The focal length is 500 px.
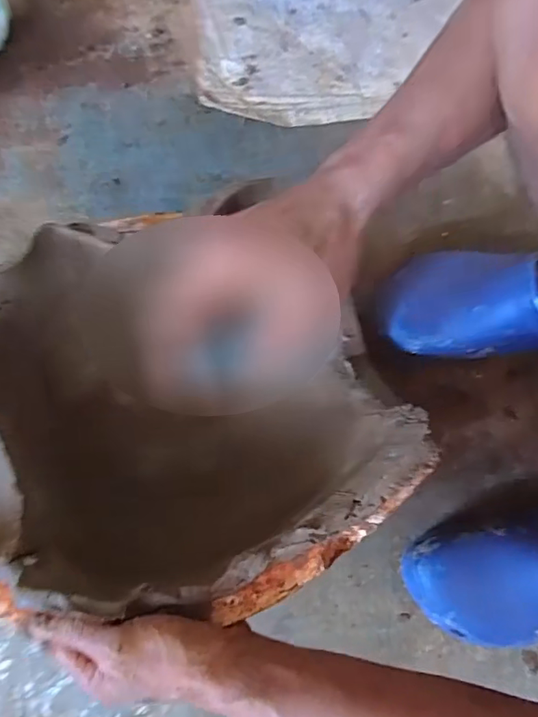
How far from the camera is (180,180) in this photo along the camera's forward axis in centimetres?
57.2

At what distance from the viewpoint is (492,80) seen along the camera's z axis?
0.289 metres

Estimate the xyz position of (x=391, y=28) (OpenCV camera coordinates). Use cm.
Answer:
(13.9, -38.0, 65.1)

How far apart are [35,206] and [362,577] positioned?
0.518 metres

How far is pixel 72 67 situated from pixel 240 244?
496 mm

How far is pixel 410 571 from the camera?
1.431 feet

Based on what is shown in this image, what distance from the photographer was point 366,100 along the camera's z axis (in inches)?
24.33

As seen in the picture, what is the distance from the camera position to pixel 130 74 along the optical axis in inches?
24.21

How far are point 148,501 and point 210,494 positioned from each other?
49 mm

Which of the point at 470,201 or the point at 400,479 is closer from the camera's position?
the point at 400,479

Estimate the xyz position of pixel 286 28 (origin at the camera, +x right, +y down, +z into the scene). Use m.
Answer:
(0.017, -0.380, 0.641)

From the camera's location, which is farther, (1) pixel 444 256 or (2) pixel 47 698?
(1) pixel 444 256

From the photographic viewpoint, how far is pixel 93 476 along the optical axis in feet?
1.197

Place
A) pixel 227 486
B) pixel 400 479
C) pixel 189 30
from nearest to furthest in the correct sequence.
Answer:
1. pixel 400 479
2. pixel 227 486
3. pixel 189 30

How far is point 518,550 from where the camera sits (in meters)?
0.419

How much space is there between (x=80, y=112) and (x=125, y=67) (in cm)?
7.9

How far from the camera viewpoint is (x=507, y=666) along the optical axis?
0.446 m

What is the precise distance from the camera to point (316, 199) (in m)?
0.294

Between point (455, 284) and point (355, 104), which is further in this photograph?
point (355, 104)

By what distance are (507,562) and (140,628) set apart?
0.310 m

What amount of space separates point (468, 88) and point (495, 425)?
1.071 feet

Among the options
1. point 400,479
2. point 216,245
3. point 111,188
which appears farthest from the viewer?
point 111,188

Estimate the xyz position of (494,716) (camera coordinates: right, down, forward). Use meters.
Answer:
(0.119, 0.191, 0.252)
